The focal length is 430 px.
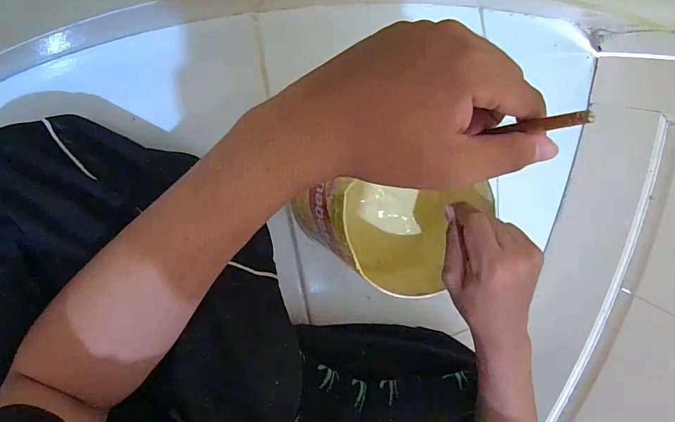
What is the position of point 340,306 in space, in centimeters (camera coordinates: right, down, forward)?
(0.4, 11.0, 49.1)

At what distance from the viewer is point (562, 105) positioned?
611mm

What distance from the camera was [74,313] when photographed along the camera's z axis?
8.21 inches

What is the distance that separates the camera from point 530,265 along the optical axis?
32.4 cm

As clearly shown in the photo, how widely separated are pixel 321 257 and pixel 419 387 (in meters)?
0.188

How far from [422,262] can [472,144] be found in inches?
11.98

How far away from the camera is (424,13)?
493mm

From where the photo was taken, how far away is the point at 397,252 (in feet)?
1.560

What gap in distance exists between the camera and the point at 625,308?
0.491 m

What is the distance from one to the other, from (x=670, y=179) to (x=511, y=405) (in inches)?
15.76

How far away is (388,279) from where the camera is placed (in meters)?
0.473

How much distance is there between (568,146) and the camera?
2.080 feet

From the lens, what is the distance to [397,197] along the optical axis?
475 mm

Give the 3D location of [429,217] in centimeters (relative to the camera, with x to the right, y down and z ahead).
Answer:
(10.4, 0.6, 48.5)

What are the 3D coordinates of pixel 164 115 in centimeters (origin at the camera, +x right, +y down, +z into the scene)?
(-17.3, -10.3, 41.1)
